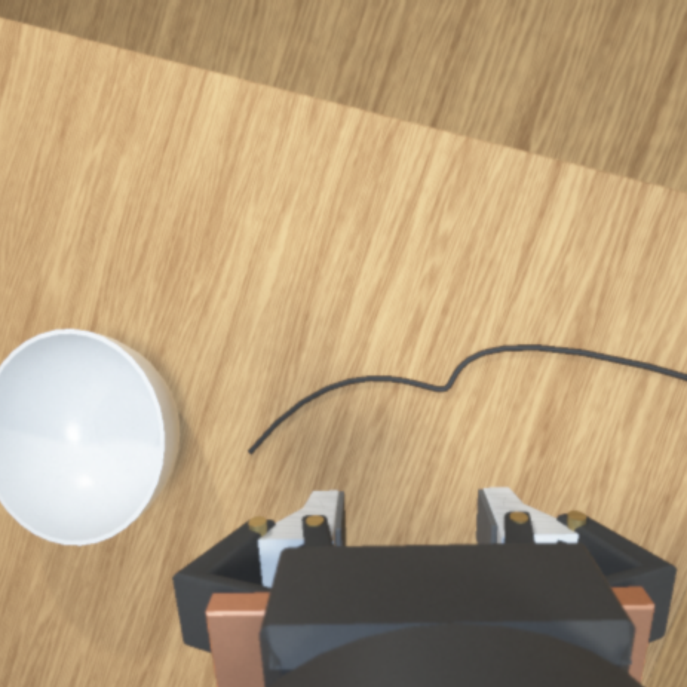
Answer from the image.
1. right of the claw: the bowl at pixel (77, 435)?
No.
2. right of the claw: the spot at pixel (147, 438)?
No.
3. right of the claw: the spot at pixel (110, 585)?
No.
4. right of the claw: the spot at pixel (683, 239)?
Yes.
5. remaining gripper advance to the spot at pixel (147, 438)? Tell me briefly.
The spot at pixel (147, 438) is 265 mm ahead.
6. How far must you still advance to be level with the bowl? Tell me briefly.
That'd be 274 mm.
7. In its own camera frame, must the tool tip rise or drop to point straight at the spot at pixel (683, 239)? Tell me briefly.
Head up to aim at the spot at pixel (683, 239).
